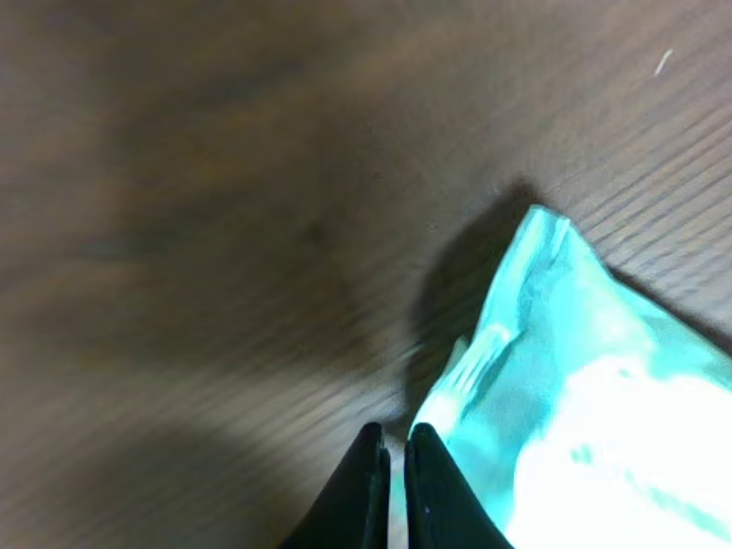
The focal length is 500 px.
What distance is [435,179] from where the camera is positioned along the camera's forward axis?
0.115 m

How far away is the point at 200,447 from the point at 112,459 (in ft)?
0.082

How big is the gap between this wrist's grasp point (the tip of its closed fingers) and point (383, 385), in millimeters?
32

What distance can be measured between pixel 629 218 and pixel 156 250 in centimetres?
11.4

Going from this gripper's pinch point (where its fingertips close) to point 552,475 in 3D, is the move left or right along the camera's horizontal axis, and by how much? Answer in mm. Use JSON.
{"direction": "right", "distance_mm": 38}

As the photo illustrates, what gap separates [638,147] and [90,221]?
0.431ft

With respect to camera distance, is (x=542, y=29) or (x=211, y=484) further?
(x=211, y=484)

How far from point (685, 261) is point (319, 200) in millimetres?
89

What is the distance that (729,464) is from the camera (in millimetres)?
106

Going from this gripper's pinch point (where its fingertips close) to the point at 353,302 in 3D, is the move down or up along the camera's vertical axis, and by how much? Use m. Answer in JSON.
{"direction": "up", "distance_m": 0.027}

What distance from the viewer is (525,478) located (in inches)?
4.30

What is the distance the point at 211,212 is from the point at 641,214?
0.103 meters

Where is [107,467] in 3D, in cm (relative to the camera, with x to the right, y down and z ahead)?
(-7.0, 5.3, 13.8)

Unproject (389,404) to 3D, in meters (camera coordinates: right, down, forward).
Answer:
(0.006, 0.034, 0.128)

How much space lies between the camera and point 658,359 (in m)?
0.103

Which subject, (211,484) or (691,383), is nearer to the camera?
(691,383)

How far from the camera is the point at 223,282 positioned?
12.5 cm

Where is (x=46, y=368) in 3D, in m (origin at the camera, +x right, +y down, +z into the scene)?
(-0.083, 0.025, 0.133)

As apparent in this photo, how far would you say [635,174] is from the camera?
11.2 centimetres

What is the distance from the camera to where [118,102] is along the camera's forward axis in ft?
0.385

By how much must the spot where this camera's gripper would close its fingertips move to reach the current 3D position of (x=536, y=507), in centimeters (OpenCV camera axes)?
(3.5, 2.0, 1.7)

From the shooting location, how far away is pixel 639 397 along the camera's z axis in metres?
0.104

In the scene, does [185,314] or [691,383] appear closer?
[691,383]

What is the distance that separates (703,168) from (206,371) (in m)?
0.131

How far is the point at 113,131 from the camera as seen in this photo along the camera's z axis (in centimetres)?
11.9
